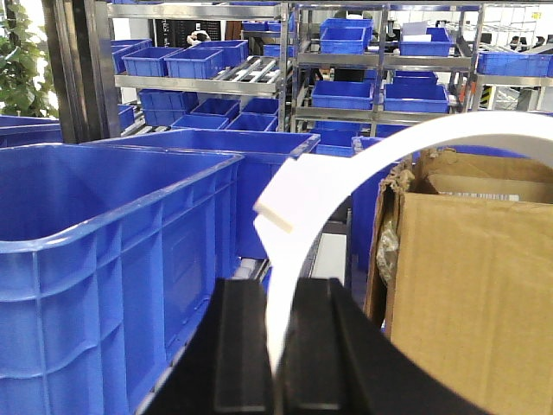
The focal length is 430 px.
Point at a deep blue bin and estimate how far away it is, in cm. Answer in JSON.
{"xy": [200, 64], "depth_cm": 261.7}
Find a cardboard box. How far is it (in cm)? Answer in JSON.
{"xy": [465, 303], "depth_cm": 30.1}
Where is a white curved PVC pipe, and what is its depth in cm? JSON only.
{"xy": [309, 186], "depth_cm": 11.1}
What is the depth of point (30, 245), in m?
0.230
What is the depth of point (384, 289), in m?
0.337
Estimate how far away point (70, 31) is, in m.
0.817
